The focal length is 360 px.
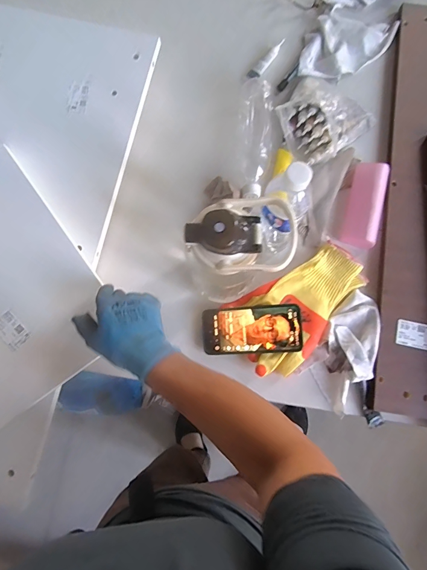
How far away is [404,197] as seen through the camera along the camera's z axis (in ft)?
2.116

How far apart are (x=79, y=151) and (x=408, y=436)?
1.404 metres

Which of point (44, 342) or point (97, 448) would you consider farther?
point (97, 448)

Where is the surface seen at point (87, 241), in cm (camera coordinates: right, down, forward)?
(-21.9, -7.5, 62.1)

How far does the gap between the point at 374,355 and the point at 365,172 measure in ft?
1.079

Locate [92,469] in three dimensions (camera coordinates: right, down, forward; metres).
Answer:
(-0.418, 0.637, 1.236)

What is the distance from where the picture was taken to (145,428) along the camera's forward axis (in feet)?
4.169

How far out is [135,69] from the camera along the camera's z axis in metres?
0.670

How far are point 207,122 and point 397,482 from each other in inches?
55.12

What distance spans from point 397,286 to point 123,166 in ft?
1.715

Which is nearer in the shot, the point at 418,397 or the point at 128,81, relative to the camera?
the point at 418,397

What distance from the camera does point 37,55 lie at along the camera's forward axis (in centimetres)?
65.4

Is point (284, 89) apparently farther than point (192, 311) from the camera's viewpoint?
Yes

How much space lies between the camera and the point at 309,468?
0.308 metres

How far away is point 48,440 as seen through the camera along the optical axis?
1255mm

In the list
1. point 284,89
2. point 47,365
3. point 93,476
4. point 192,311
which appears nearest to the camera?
point 47,365

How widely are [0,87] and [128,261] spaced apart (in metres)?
0.395

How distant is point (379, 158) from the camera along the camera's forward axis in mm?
670

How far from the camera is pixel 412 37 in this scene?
717mm

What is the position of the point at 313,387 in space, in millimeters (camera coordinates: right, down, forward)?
(168, 172, 600)

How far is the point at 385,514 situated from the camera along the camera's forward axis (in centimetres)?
131.6

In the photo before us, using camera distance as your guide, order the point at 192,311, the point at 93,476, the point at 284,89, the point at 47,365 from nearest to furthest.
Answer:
the point at 47,365 → the point at 192,311 → the point at 284,89 → the point at 93,476

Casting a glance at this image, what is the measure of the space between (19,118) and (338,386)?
2.406ft
